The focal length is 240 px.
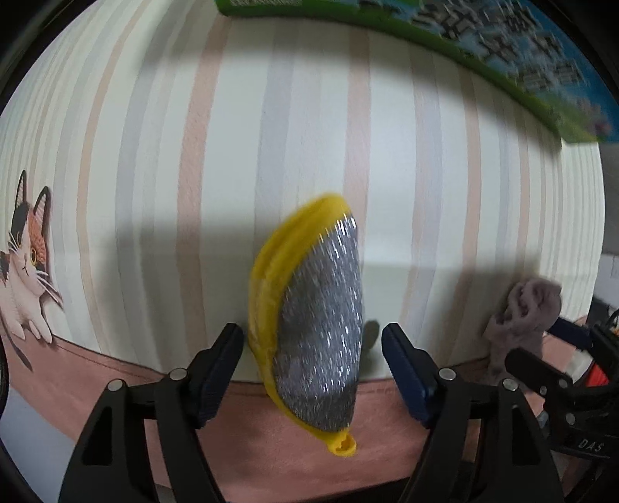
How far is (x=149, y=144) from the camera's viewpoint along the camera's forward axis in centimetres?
7.9

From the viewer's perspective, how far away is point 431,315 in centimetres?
11.7

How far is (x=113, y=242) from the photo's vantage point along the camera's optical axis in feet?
0.283

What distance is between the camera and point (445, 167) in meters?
0.098

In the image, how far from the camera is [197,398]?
62 millimetres

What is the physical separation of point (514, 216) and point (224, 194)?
16.6 centimetres

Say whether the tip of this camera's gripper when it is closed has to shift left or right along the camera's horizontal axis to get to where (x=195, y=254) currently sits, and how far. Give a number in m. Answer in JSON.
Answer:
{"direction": "left", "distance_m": 0.050}

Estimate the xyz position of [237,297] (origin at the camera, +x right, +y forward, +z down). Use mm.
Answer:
(-34, 102, 17)

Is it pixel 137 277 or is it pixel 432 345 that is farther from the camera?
pixel 432 345

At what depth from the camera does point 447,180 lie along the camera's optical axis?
0.326 feet

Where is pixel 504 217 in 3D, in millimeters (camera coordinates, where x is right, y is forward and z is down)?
(118, 109, -26)

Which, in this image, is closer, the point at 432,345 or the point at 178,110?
the point at 178,110

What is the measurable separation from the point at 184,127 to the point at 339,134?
6.8cm

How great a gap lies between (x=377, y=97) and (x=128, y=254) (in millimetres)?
138

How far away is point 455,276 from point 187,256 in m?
0.134

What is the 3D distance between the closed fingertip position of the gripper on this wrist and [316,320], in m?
0.044

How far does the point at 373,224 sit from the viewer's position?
10.1 centimetres

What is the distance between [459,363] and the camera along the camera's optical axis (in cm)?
13.2

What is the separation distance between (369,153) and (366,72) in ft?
0.138

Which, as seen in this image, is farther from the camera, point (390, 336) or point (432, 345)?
point (432, 345)

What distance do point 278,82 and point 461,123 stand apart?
95 mm

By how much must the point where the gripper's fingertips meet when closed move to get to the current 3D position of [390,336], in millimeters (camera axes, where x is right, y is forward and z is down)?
(36, -30, 0)

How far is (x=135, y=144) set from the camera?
3.07 inches

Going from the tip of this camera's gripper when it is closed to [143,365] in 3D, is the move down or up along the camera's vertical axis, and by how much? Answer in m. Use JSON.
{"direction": "down", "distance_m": 0.029}

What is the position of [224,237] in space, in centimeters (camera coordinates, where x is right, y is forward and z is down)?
(-3.7, 9.5, -0.9)
